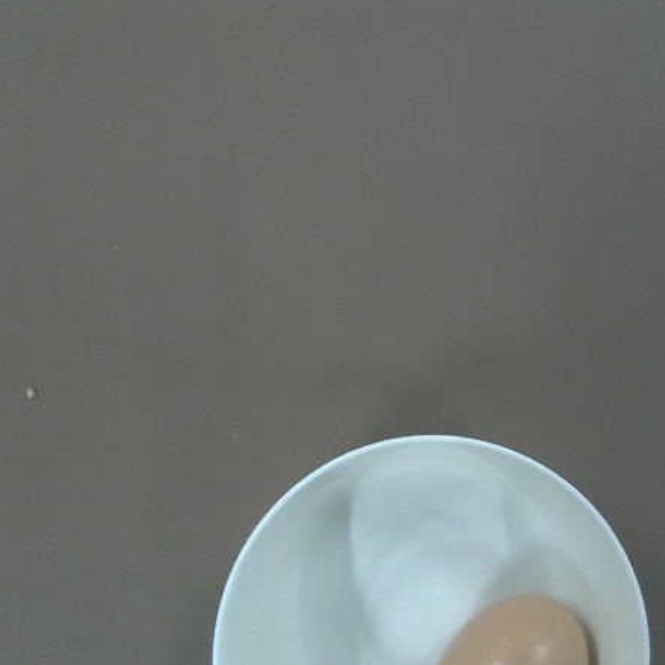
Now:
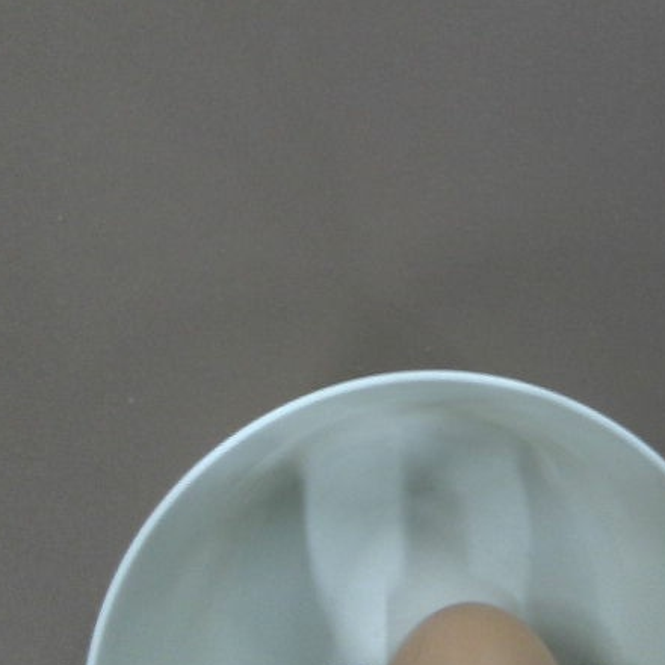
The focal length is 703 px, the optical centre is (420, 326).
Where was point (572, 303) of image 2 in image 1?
[544, 386]
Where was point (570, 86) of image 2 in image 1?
[550, 235]
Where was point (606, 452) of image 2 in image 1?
[557, 494]
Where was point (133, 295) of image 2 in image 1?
[241, 366]
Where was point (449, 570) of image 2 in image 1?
[449, 570]
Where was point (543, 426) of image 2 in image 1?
[517, 474]
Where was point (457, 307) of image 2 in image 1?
[464, 386]
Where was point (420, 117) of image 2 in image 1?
[445, 252]
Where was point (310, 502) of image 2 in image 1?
[355, 517]
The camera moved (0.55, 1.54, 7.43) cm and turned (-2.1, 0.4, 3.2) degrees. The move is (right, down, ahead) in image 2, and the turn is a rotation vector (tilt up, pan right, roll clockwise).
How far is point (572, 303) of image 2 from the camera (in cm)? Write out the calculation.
In image 1: (544, 386)
Lens distortion: small
Corrected for the turn = (544, 386) rotated by (2.1, -0.4, -3.2) degrees = (541, 353)
Disparity in y = 353 - 303 = 50 px
Pixels from centre = 353 - 326 = 27 px
Depth = (focal length × move down - pixels from centre × move ahead) / disparity = (703 × 1.54 - 27 × 7.43) / 50 = (1082.62 - 200.61) / 50 = 882.01 / 50 = 17.6 cm
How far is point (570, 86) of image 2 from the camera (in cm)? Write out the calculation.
In image 1: (550, 235)
Lens distortion: small
Corrected for the turn = (550, 235) rotated by (2.1, -0.4, -3.2) degrees = (540, 202)
Disparity in y = 202 - 86 = 116 px
Pixels from centre = 202 - 326 = -124 px
Depth = (focal length × move down - pixels from centre × move ahead) / disparity = (703 × 1.54 - (-124) × 7.43) / 116 = (1082.62 - (-921.32)) / 116 = 2003.94 / 116 = 17.3 cm
